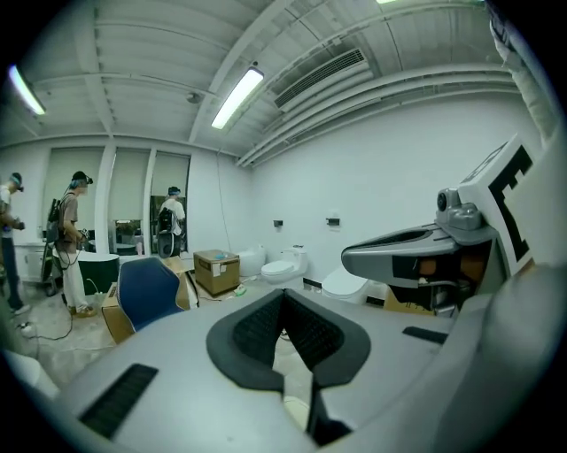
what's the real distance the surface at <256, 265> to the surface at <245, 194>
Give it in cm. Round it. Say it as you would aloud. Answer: one hundred eighty centimetres
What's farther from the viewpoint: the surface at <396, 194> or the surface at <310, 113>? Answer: the surface at <310, 113>
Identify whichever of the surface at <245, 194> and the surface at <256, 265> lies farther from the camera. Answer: the surface at <245, 194>
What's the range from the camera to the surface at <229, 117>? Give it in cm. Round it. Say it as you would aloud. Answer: one hundred fifty-eight centimetres
